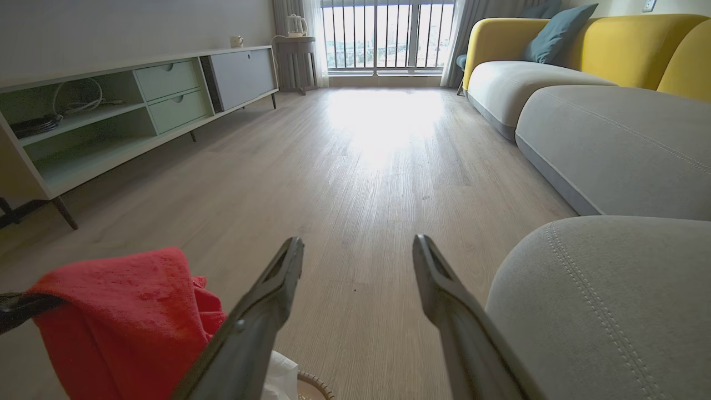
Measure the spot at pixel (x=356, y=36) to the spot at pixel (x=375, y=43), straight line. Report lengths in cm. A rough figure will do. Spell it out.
Twenty-three centimetres
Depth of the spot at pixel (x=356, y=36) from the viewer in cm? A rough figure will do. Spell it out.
Three hundred twenty-four centimetres
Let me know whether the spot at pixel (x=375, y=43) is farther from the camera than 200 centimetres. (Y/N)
Y
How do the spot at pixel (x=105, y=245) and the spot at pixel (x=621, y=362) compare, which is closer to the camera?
The spot at pixel (x=621, y=362)
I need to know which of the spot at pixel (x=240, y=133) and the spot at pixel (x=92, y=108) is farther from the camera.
The spot at pixel (x=240, y=133)
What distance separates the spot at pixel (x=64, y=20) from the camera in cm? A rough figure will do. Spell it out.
One hundred sixteen centimetres
